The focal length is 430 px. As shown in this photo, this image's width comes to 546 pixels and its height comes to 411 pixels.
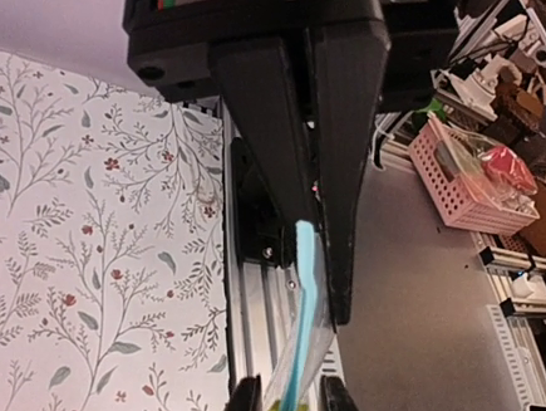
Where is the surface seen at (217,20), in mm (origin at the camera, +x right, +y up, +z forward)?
(-15, 48, 105)

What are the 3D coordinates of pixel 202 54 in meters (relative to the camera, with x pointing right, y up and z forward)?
(-0.020, 0.041, 0.111)

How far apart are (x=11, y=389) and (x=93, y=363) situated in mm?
77

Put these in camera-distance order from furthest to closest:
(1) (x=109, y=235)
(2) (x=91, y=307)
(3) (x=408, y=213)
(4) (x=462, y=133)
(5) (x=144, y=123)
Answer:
(4) (x=462, y=133)
(3) (x=408, y=213)
(5) (x=144, y=123)
(1) (x=109, y=235)
(2) (x=91, y=307)

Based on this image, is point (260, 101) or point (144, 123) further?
point (144, 123)

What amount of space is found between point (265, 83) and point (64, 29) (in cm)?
58.4

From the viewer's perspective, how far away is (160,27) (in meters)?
0.107

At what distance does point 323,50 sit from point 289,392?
0.260 feet

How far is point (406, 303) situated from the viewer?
56.5cm

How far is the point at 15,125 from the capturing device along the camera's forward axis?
43.9 centimetres

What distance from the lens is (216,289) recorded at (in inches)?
17.59

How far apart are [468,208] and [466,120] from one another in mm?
635

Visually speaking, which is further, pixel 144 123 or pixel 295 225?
pixel 144 123

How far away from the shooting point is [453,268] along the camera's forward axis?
26.45 inches

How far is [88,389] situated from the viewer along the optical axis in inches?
12.65

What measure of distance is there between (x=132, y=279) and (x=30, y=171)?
0.165 meters

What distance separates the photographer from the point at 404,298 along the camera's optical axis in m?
0.570

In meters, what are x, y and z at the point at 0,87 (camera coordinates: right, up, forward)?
(-0.348, 0.143, 0.455)

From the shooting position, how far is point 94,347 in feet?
1.138

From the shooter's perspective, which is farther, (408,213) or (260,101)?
(408,213)

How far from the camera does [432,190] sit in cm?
76.0

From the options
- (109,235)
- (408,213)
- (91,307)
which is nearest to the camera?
(91,307)
